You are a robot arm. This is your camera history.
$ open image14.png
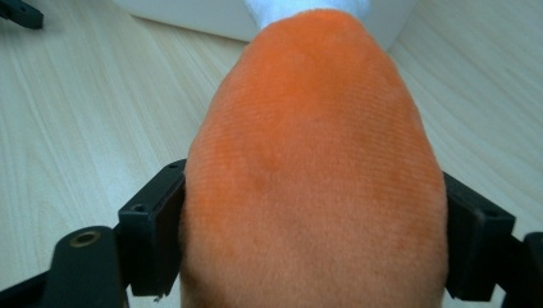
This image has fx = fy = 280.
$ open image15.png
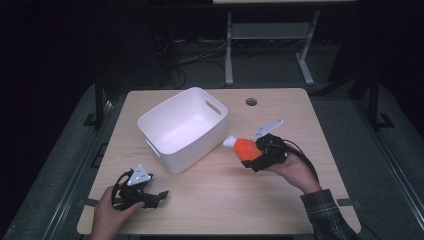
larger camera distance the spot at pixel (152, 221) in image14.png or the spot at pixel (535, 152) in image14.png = spot at pixel (535, 152) in image14.png
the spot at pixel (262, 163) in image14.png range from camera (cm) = 6.5
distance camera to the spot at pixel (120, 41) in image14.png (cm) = 23.9
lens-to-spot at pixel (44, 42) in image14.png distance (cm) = 23.9
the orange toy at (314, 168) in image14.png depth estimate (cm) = 6.3
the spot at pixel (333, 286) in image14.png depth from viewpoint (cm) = 5.8
